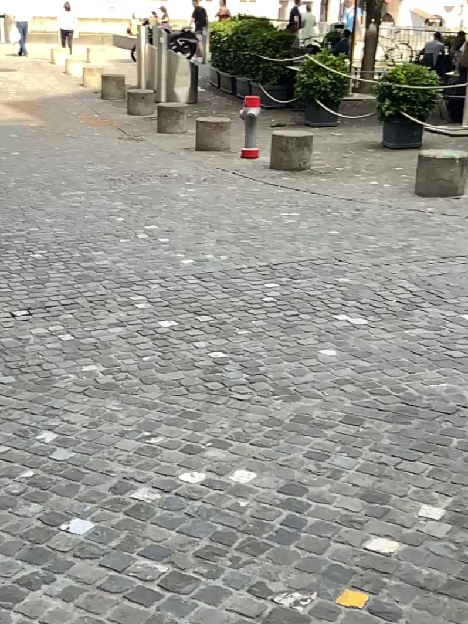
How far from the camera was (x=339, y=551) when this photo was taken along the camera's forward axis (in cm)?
287

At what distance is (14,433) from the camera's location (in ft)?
12.3

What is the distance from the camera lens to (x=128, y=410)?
13.1ft

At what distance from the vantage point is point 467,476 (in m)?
3.41

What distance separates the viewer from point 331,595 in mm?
2621

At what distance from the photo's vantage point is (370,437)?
3.74 metres

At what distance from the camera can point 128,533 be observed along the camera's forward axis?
2965mm

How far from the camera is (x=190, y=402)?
162 inches

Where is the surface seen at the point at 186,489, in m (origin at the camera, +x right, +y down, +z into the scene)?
(-0.17, 0.63, 3.28)

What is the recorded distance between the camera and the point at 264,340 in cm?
498
